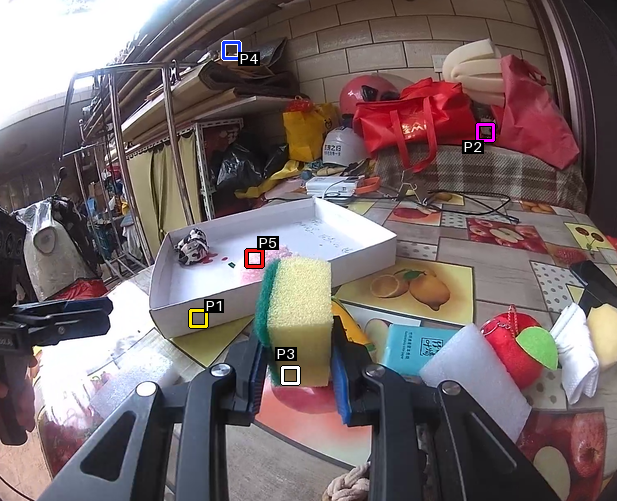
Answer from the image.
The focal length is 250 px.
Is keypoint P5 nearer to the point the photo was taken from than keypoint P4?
Yes
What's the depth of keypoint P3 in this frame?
Approximately 10.5 cm
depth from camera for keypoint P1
Approximately 23.0 cm
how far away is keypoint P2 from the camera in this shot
Approximately 67.1 cm
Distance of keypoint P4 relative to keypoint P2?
Approximately 146.7 cm
